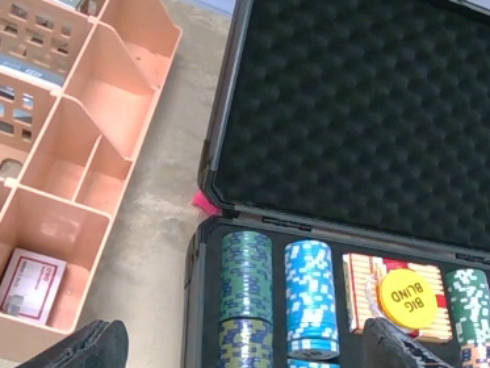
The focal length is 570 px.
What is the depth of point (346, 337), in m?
0.426
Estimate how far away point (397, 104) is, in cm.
48.5
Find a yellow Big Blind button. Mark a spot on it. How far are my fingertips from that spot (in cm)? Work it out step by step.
Where the fingertips would meet: pixel (241, 332), depth ≈ 14.8 cm
Yellow Big Blind button: pixel (402, 297), depth ≈ 43.7 cm
Forward = object depth - fingertip depth = 43.7 - 14.8 = 28.9 cm
Right of the fingertips ≈ 10.9 cm
Down from the fingertips ≈ 2.2 cm
Distance = sqrt(forward^2 + right^2 + down^2) = sqrt(28.9^2 + 10.9^2 + 2.2^2) = 31.0 cm
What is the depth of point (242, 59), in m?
0.432
